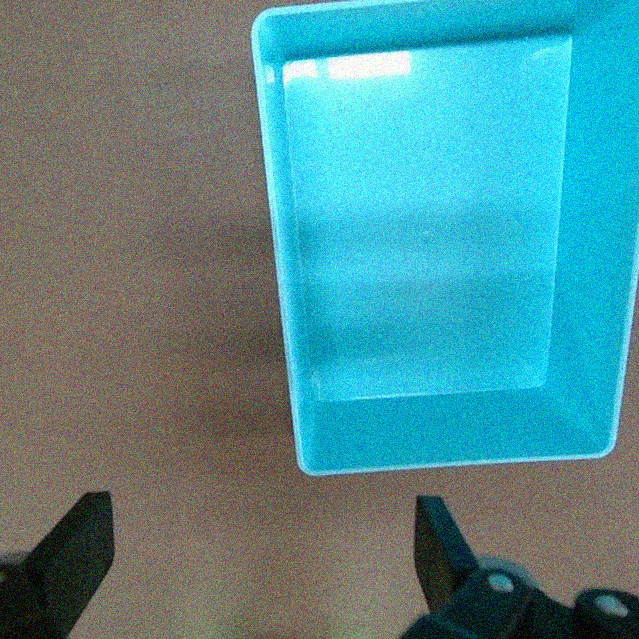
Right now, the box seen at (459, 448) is 0.28 meters from the gripper tips.
